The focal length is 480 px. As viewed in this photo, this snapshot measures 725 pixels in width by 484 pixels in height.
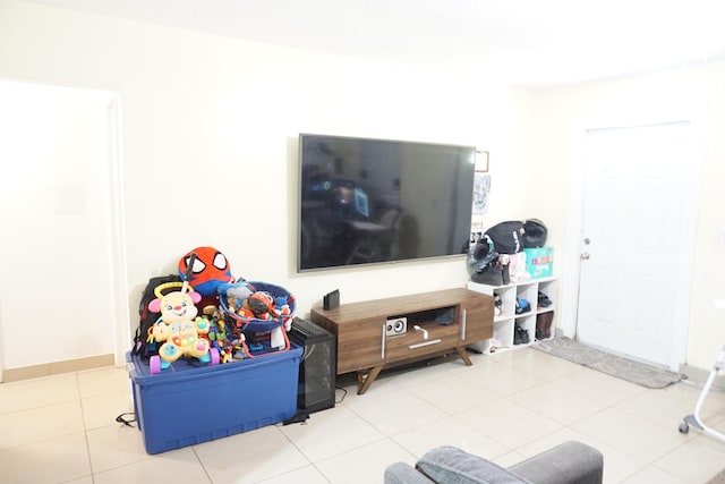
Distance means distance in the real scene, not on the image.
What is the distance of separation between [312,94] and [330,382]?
76.2 inches

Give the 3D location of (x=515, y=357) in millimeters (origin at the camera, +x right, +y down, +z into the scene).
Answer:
(1289, 970, 4055)

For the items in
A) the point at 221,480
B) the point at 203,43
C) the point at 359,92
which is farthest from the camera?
the point at 359,92

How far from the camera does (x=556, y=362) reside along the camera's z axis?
396 cm

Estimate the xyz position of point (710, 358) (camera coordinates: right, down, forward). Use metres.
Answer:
(2.53, 0.85, 3.50)

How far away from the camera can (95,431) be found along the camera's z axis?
271 cm

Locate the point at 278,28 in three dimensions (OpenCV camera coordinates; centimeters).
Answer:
(-50, -125, 284)

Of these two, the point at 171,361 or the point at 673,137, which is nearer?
the point at 171,361

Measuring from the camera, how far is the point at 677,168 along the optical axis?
3.66 metres

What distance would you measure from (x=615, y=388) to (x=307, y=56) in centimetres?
319

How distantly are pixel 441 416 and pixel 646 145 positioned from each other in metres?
2.71

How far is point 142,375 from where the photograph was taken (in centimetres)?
243

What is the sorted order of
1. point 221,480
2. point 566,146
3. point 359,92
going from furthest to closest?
point 566,146, point 359,92, point 221,480

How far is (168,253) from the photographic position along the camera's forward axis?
9.69 ft

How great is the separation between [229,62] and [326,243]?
1.32 m

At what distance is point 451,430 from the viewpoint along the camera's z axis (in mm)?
2832

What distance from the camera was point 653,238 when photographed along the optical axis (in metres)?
3.84

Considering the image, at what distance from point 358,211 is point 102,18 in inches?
75.5

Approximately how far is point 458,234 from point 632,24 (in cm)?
193

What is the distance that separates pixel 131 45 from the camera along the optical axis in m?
2.75

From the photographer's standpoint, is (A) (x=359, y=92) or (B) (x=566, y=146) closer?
(A) (x=359, y=92)

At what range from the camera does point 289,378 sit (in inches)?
112

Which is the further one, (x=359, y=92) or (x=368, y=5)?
(x=359, y=92)
